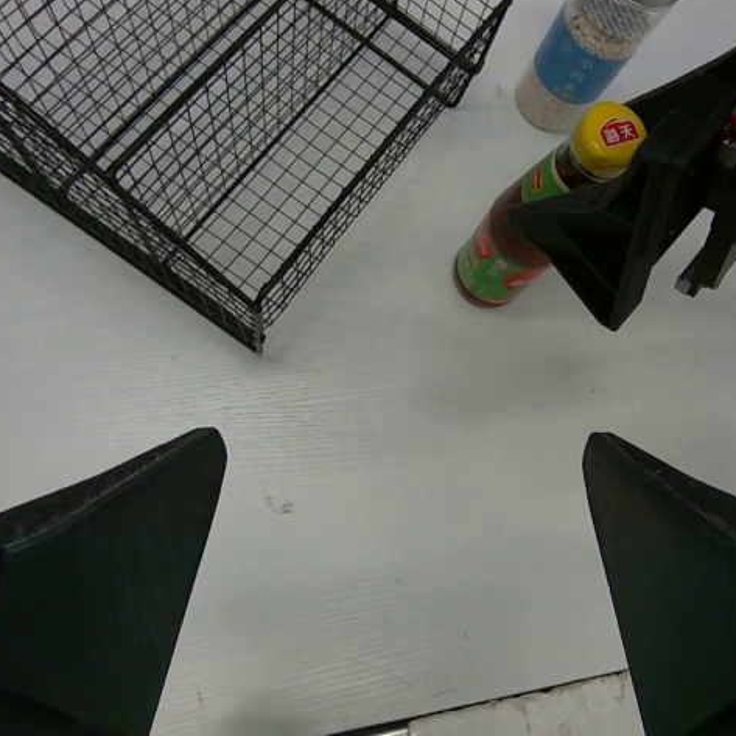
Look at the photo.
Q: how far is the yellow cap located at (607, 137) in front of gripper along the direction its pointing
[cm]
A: 16.6 cm.
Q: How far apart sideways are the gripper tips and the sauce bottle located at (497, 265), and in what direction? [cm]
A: Right 4.8 cm.
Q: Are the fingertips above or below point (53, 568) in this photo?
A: Above.
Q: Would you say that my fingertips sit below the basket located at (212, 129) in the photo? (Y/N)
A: Y.
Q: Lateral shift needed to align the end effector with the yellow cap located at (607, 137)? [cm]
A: Right 8.4 cm.
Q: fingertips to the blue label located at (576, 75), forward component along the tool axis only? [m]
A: 0.341 m.
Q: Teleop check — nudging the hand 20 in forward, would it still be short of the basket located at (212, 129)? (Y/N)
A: N.
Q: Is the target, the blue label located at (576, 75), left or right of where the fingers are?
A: Right.
